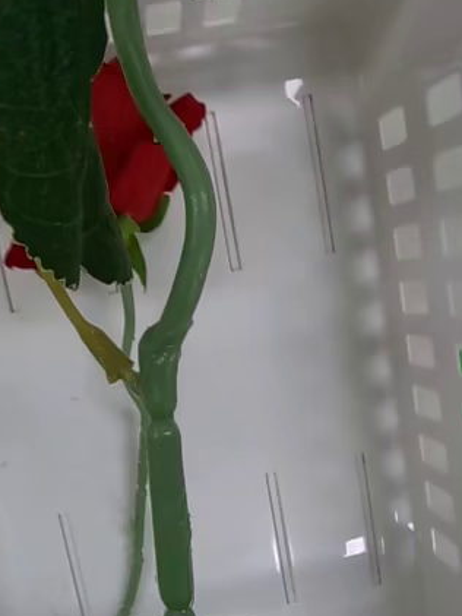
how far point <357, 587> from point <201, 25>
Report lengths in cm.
28.3 centimeters.
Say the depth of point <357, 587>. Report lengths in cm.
29.8 centimeters.
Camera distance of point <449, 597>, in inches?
11.0 inches.
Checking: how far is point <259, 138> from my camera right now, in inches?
11.1 inches.
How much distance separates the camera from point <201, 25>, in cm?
25.5 centimeters.
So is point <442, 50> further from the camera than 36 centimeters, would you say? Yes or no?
No.
